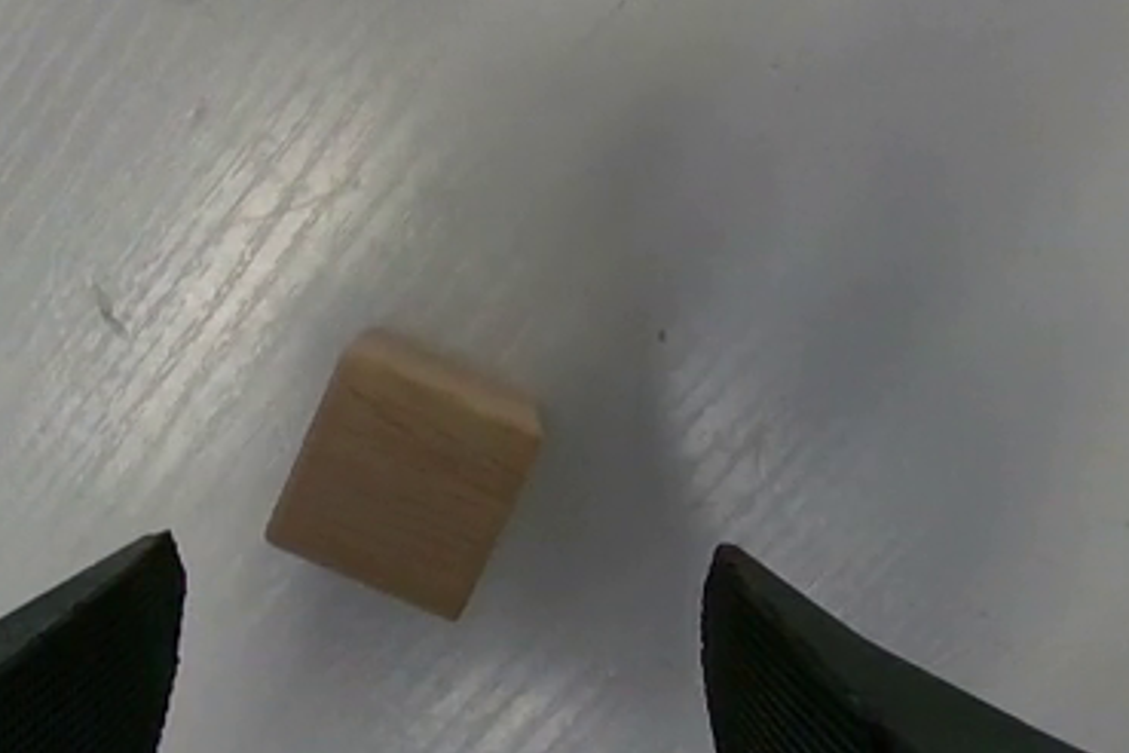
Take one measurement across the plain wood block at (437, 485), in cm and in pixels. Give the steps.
Actual size ≈ 3.0 cm
Endpoints: (309, 429), (508, 516)
Size in the image = √((508 - 309)² + (516 - 429)²) = 217 px
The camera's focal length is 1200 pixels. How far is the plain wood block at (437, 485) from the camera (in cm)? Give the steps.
Distance = focal length × actual size / size in the image = 1200 × 3.0 / 217 = 16.6 cm
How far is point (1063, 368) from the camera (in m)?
0.188
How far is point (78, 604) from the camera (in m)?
0.118
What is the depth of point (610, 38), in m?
0.179
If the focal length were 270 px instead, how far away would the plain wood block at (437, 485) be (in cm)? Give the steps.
Distance = focal length × actual size / size in the image = 270 × 3.0 / 217 = 3.7 cm
